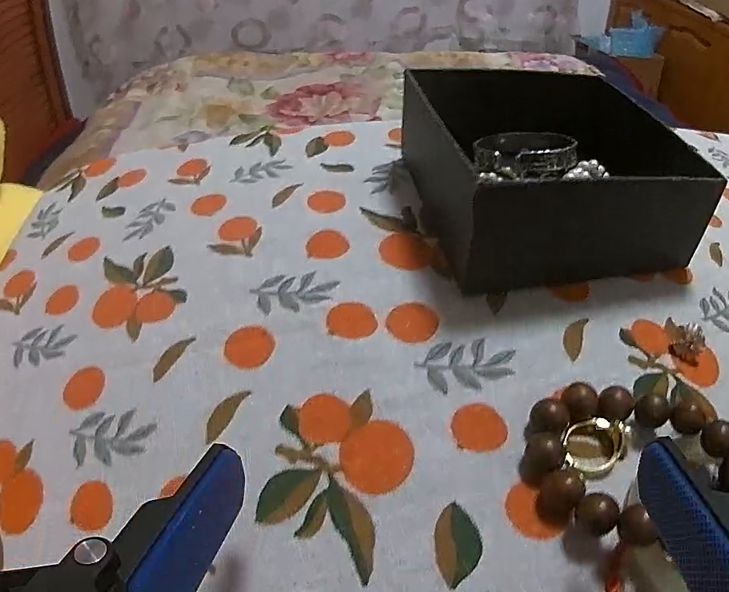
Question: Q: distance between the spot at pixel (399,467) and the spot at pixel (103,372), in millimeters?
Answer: 126 mm

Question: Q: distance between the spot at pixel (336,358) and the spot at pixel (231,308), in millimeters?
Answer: 54 mm

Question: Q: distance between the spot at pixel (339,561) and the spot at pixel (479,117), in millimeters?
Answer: 244 mm

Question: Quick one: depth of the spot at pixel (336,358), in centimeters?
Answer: 18.5 cm

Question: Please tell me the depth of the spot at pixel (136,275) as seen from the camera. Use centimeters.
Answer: 22.4 cm

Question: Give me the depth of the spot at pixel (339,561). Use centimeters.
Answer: 13.1 cm

